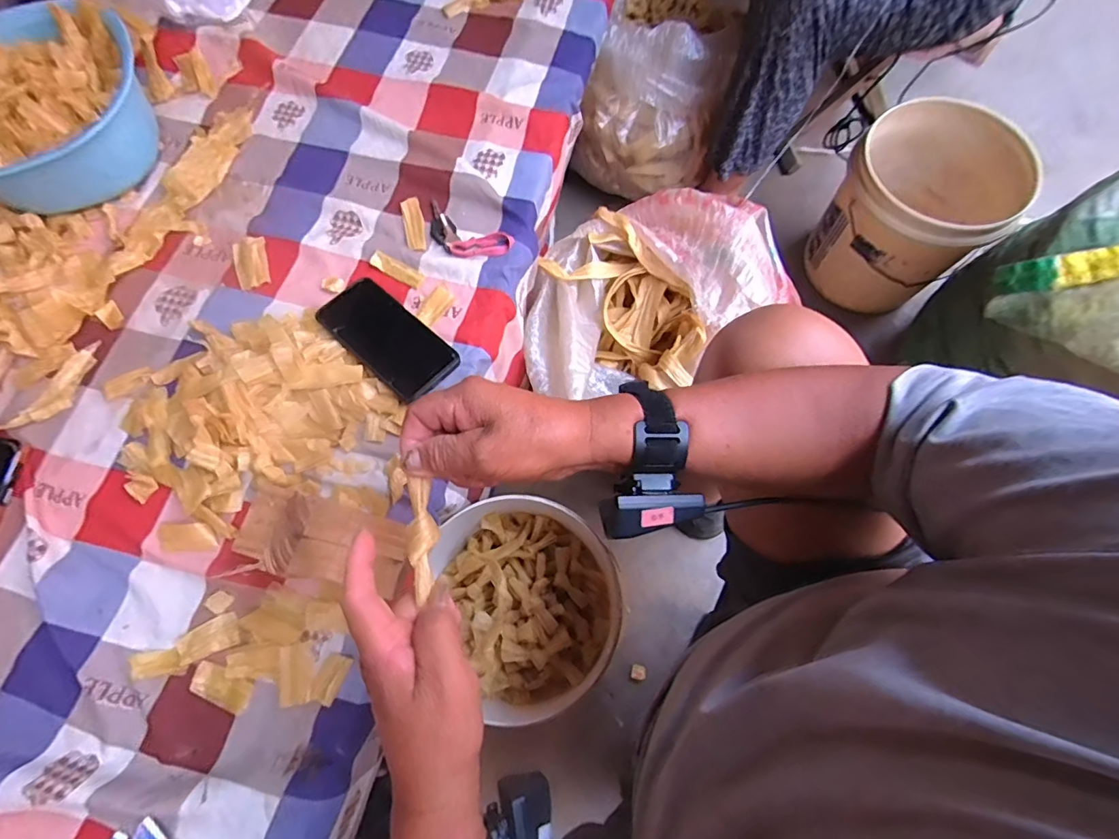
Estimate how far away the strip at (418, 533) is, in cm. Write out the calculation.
Edge pixels: (396, 460), (420, 606)
Actual span across the line of sight ~ 9.7 cm
Span in pixels = sqrt((420 - 396)**2 + (606 - 460)**2) = 148 px
Focal length ~ 510 px
Depth = focal length * actual span / span in pixels = 510 * 9.7 / 148 = 33.4 cm
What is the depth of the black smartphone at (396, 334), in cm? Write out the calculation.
Edge pixels: (339, 293), (438, 385)
Actual span across the line of sight ~ 14.8 cm
Span in pixels = sqrt((438 - 339)**2 + (385 - 293)**2) = 135 px
Depth = focal length * actual span / span in pixels = 510 * 14.8 / 135 = 55.9 cm
